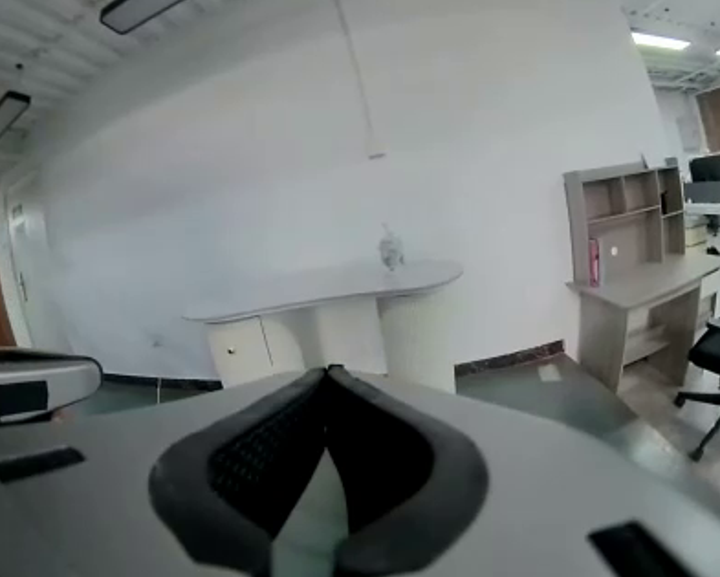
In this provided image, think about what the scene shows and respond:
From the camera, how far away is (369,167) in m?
1.307

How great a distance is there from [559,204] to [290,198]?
4.835 feet

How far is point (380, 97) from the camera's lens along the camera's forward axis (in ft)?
3.938

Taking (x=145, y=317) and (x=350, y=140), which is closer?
(x=350, y=140)

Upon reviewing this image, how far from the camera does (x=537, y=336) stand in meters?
1.517

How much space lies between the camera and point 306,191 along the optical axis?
1356mm

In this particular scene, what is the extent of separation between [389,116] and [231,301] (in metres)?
1.166

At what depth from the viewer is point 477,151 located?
1.255 meters

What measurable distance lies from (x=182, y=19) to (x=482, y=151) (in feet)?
6.741

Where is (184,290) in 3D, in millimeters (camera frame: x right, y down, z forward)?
(-1101, 49, 1560)

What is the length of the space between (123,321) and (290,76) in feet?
6.787

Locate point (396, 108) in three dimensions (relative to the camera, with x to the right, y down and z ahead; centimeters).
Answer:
(20.7, -90.1, 121.4)

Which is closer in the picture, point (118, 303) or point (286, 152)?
point (286, 152)

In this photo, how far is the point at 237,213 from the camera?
1409mm

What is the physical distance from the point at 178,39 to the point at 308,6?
0.922 m

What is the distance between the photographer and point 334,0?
103.1 cm

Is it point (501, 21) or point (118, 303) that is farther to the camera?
point (118, 303)

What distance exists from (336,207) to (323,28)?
1.041m

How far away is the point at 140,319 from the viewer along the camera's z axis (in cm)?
165.4

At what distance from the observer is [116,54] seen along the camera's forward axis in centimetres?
106.3

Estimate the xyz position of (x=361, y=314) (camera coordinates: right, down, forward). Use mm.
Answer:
(11, 141, 1529)
